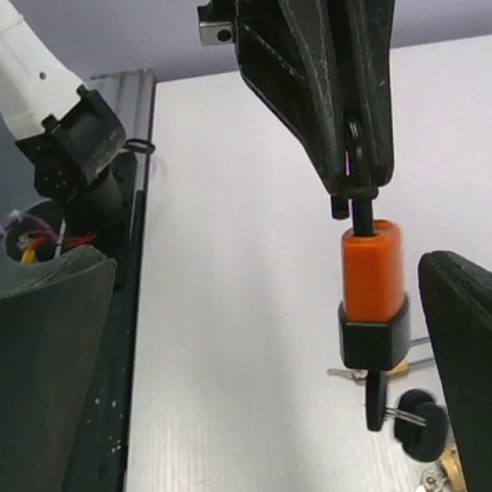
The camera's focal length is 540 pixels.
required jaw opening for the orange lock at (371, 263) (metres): 0.02
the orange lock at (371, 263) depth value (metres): 0.17
